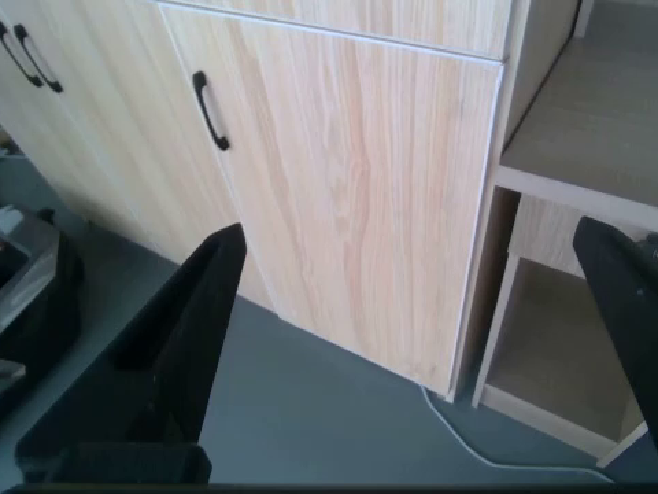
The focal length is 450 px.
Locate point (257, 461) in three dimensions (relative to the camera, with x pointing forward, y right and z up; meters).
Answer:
(0.969, -0.152, -0.462)

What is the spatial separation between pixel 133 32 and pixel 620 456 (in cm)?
114.4

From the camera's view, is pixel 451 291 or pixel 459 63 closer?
pixel 459 63

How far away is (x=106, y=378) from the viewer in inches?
3.31

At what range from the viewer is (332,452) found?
955mm

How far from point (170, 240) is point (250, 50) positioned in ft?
2.154

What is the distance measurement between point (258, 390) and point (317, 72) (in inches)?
31.11

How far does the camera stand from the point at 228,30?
0.531m

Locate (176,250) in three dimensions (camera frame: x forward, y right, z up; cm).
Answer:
(111.5, -36.4, -0.9)

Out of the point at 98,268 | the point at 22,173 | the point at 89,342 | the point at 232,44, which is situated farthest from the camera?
the point at 22,173

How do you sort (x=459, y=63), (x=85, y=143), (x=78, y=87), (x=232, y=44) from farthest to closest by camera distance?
(x=85, y=143) > (x=78, y=87) > (x=232, y=44) > (x=459, y=63)

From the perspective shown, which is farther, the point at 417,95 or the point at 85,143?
the point at 85,143

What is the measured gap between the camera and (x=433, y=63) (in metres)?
0.425

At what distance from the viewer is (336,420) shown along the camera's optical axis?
0.994 meters

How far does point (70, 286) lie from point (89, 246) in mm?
268

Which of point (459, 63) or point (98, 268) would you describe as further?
point (98, 268)

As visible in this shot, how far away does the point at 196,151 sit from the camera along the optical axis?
748 mm

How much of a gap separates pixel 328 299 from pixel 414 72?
51.9 cm

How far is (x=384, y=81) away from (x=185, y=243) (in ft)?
2.357

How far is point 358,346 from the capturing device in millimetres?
952

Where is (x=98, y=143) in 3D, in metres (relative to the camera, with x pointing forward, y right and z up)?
(0.929, -0.454, 0.205)

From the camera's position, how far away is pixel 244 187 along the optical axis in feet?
2.442

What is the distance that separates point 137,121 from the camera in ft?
2.566
